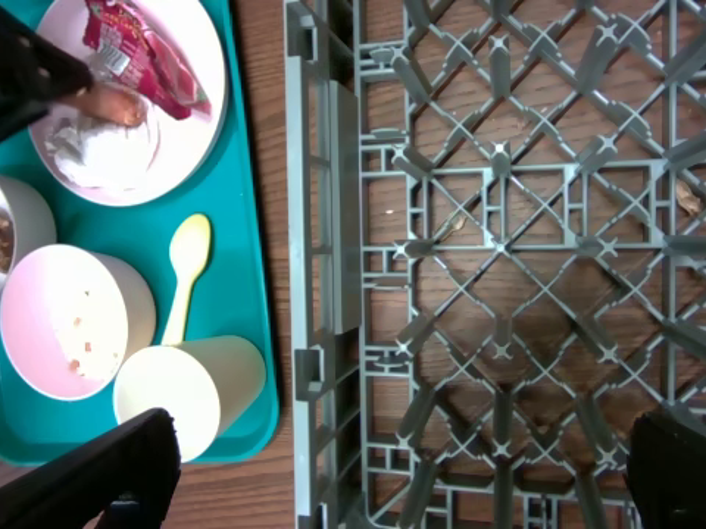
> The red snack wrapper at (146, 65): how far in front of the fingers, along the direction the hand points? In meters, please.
In the gripper's forward direction, the gap from the tips to the red snack wrapper at (146, 65) measures 0.313 m.
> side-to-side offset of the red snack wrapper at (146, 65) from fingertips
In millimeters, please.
The left/right displacement of the red snack wrapper at (146, 65) relative to the tool tip is 194 mm left.
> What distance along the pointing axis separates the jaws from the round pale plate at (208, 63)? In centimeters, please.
Along the tool axis, the round pale plate at (208, 63) sits beyond the tool tip by 32.2 cm.
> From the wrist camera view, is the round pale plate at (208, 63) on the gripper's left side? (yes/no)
Yes.
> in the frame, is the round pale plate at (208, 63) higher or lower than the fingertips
In the frame, the round pale plate at (208, 63) appears higher than the fingertips.
